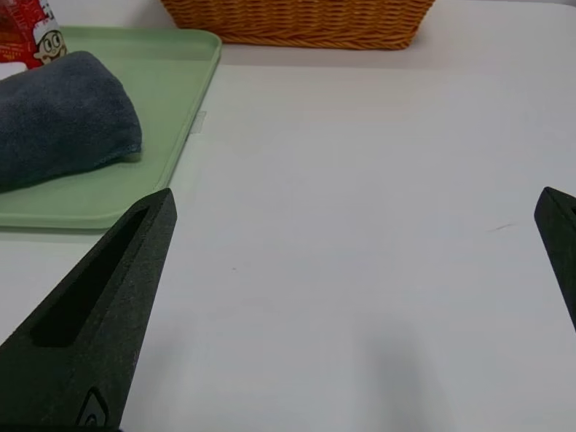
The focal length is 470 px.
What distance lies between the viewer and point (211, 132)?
13.22 inches

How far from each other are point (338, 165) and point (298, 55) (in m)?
0.17

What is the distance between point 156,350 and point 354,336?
0.287 ft

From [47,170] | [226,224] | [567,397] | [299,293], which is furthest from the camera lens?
[47,170]

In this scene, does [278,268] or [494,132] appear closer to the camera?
[278,268]

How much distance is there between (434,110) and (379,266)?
0.17 metres

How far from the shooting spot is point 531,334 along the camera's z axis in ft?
0.69

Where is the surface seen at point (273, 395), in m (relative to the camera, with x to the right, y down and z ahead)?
(-0.006, 0.073, 0.191)

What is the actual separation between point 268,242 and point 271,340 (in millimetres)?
62

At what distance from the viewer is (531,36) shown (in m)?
0.47

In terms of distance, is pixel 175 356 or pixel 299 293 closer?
pixel 175 356

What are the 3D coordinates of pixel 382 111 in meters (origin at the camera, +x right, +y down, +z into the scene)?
(0.072, -0.080, 0.358)

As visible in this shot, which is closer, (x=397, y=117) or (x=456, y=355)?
(x=456, y=355)

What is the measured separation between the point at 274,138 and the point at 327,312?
15.0 cm

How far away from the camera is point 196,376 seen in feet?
0.65

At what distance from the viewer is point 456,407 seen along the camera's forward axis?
0.18m

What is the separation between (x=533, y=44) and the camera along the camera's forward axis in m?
0.45

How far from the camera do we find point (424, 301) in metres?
0.22

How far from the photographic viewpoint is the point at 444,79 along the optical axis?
0.40 metres

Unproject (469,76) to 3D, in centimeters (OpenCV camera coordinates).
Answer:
(15.7, -12.1, 40.1)

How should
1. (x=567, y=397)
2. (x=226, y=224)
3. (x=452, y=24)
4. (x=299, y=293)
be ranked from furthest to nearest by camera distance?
1. (x=452, y=24)
2. (x=226, y=224)
3. (x=299, y=293)
4. (x=567, y=397)

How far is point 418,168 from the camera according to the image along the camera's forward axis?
11.92 inches

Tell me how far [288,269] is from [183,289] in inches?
2.06
